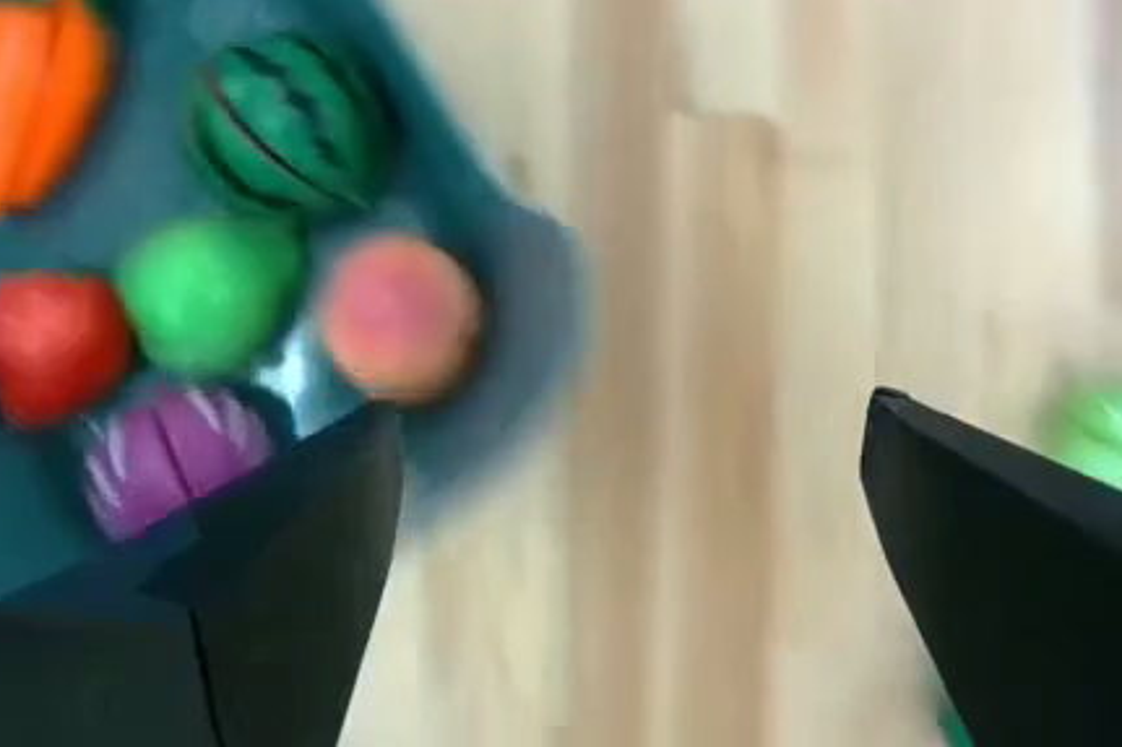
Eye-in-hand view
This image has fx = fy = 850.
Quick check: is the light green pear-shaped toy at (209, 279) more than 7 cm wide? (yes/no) No
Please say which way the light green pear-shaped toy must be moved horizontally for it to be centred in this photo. Right
